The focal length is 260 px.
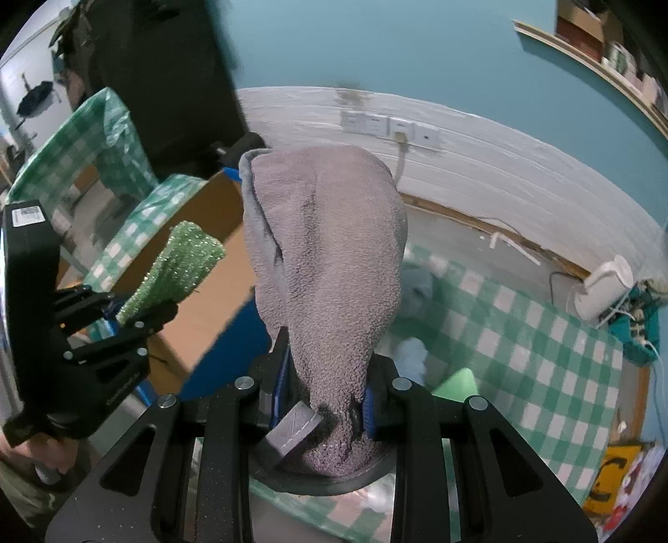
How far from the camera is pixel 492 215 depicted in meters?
0.758

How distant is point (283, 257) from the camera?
4.41 inches

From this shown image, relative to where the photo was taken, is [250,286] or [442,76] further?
[442,76]

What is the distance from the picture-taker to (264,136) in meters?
1.037

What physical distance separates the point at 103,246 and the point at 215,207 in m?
1.290

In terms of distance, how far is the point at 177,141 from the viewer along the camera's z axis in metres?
0.775

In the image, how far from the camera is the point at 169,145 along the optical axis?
753 millimetres

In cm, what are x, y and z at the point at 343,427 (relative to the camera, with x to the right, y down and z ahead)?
(0.7, 5.5, 7.8)

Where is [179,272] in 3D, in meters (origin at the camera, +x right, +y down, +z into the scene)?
(-0.119, 0.001, 0.191)

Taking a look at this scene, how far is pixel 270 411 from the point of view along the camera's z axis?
71mm

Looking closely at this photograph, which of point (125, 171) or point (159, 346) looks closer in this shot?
point (159, 346)

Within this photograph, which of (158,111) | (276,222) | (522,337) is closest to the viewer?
(276,222)

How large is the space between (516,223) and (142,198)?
1232mm

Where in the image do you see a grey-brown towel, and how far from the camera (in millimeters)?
[326, 251], 107 millimeters

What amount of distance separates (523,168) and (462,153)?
0.205m

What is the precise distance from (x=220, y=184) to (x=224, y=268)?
0.143 meters

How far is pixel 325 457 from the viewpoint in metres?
0.075

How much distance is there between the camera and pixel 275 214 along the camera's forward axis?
12.4 centimetres
